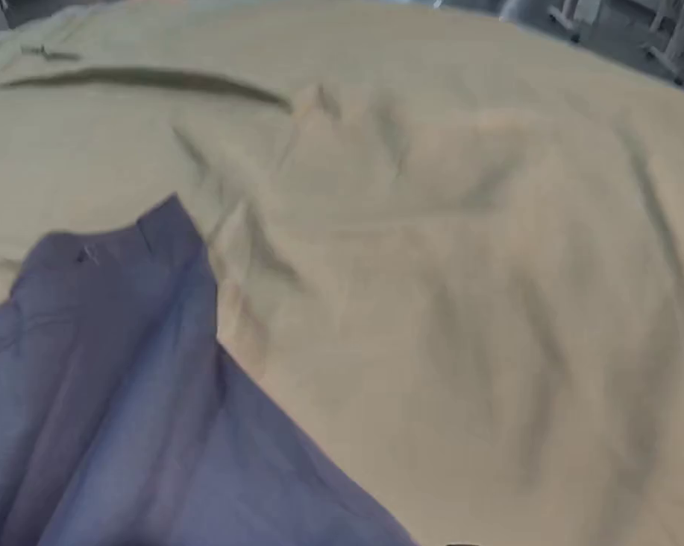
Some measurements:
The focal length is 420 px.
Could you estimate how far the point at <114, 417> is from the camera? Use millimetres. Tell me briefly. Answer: Roughly 125 millimetres.
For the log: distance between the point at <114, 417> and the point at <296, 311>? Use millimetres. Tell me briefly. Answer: That's roughly 76 millimetres.
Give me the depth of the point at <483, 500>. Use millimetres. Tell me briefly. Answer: That's 114 millimetres.
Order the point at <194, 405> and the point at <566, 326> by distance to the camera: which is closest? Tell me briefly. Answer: The point at <194, 405> is in front.
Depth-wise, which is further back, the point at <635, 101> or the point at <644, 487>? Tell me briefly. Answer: The point at <635, 101> is farther.
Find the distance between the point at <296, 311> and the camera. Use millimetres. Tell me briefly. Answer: 156 millimetres, roughly.
